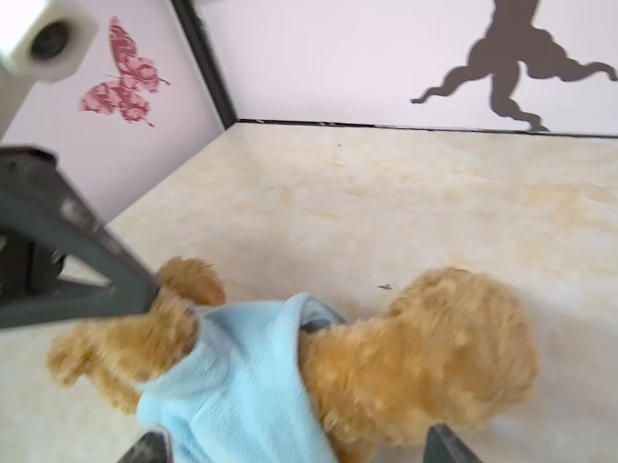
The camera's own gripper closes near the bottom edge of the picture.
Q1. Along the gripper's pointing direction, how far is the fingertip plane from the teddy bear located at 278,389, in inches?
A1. 3 in

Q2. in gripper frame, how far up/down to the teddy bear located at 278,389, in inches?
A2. 2 in down

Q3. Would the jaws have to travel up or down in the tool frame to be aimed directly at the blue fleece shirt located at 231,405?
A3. down

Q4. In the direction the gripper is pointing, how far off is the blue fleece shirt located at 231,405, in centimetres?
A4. 7 cm

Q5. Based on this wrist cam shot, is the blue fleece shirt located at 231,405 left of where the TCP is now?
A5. yep

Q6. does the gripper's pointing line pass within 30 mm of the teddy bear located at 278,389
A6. nope

